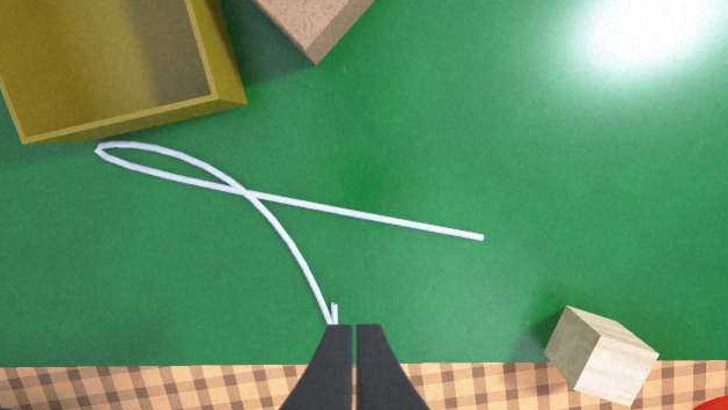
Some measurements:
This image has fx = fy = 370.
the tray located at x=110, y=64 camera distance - 169 mm
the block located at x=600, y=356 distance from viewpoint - 169 mm
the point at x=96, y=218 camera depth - 187 mm
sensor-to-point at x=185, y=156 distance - 178 mm
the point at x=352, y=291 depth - 195 mm
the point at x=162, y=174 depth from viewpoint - 179 mm
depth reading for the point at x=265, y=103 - 175 mm
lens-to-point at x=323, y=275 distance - 193 mm
